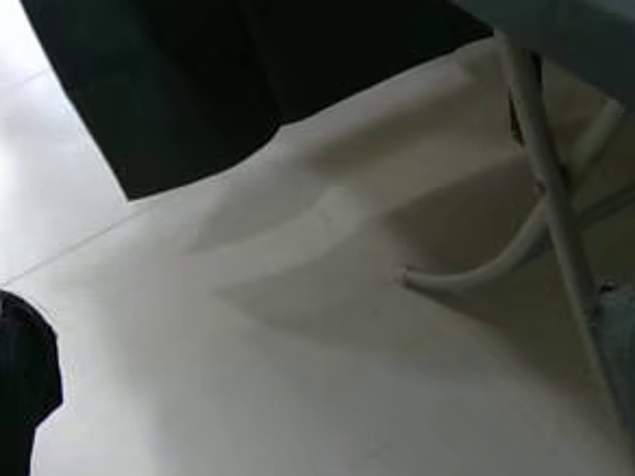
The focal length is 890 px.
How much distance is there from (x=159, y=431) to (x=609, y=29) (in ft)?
2.860

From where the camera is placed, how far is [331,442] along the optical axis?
3.006 feet

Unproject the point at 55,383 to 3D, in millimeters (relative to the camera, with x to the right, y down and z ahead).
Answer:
(-31, 17, 103)

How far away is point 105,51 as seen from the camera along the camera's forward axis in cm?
88.5

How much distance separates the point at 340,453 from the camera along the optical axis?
90.7 centimetres

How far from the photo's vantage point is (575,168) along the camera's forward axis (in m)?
0.696

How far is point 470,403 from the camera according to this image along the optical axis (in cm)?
91.8

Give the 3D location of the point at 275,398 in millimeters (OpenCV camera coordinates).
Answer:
(-47, 177, 966)

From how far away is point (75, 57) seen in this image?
2.907 ft

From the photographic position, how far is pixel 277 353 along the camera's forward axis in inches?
39.88

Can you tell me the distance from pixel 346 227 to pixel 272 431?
311 millimetres

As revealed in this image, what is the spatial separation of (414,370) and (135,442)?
316 millimetres

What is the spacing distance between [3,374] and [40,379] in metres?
0.012

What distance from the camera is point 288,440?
36.57 inches

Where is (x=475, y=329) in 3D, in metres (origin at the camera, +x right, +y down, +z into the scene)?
(0.174, 0.101, 0.982)

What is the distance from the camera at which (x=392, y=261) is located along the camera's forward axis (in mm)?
1080
